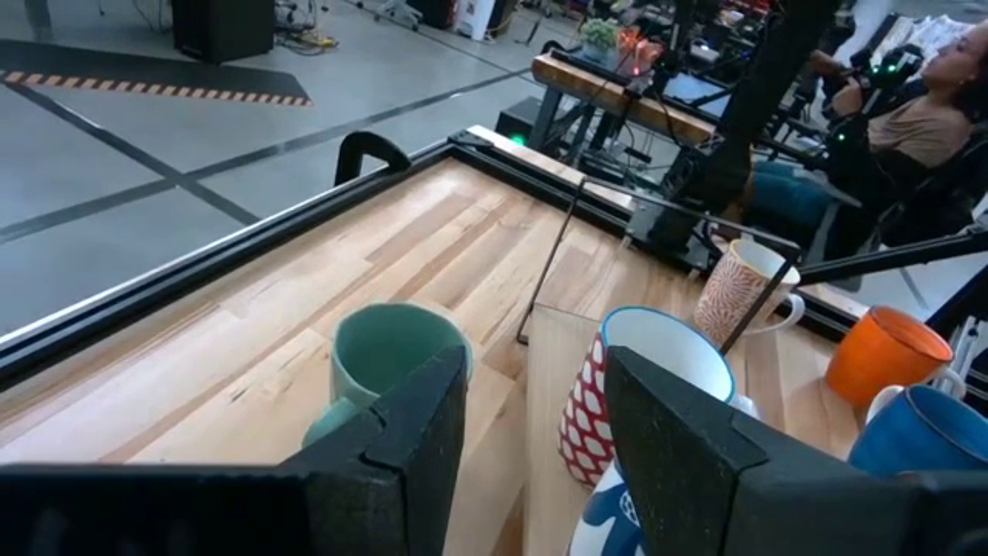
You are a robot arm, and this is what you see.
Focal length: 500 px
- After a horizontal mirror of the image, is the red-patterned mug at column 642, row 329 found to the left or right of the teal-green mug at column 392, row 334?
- left
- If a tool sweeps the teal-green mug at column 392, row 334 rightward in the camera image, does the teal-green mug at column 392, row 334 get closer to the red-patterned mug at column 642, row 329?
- yes
